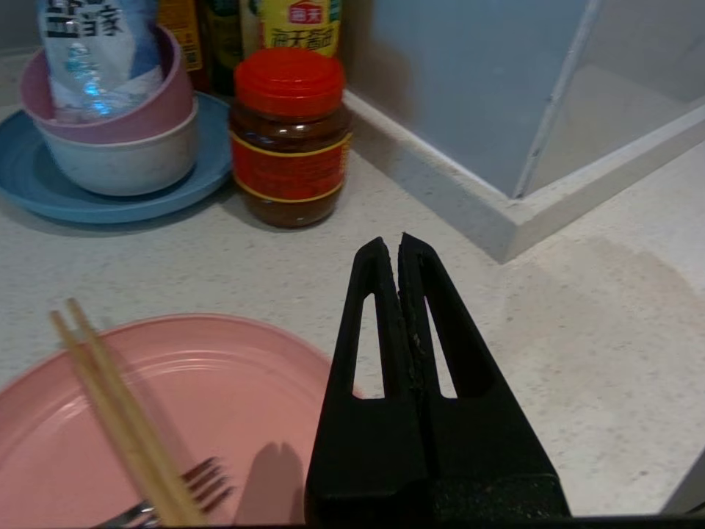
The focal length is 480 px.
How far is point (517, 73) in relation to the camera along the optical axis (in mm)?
329

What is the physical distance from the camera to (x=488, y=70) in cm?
34.5

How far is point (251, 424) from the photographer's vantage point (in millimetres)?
256

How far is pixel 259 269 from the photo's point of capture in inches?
14.00

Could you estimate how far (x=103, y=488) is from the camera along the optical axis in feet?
0.74

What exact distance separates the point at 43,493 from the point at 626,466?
0.984 feet

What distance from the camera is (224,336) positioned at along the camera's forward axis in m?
0.29

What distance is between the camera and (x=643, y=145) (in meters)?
0.47

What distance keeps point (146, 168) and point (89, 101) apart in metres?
0.06

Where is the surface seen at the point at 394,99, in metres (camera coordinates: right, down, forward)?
(0.038, -0.149, 0.433)

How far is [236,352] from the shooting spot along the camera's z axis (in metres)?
0.28

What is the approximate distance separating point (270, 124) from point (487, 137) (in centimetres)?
16.8

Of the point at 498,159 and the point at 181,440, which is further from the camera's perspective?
the point at 498,159

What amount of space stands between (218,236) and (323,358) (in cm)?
16.0

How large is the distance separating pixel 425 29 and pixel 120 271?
0.965ft

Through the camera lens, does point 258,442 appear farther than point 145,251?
No

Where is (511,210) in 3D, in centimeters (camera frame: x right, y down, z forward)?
(12.3, -4.2, 37.0)

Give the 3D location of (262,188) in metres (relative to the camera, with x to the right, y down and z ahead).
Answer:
(-0.069, -0.058, 0.366)

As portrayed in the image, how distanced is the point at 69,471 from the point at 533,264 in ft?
1.10

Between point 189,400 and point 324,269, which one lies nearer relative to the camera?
point 189,400

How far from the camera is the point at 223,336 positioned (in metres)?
0.29
